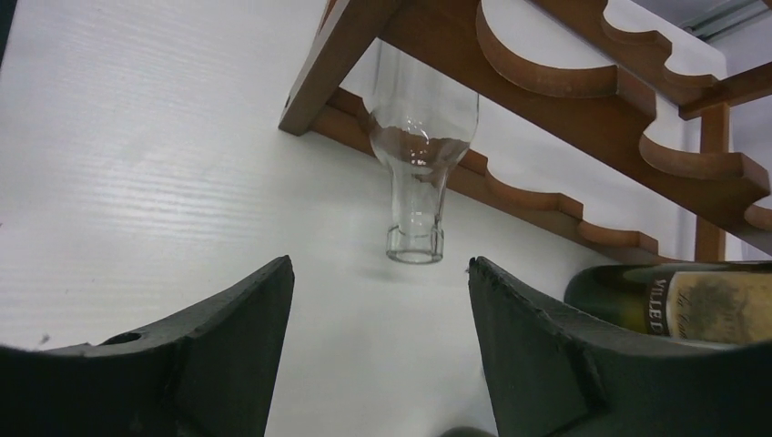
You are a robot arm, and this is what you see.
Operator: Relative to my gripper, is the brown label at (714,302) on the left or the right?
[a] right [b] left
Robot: a
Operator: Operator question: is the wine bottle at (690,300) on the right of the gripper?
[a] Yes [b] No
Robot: a
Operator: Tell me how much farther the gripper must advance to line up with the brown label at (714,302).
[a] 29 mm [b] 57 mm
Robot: a
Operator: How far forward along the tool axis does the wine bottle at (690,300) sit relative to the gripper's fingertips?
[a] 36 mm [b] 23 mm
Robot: a
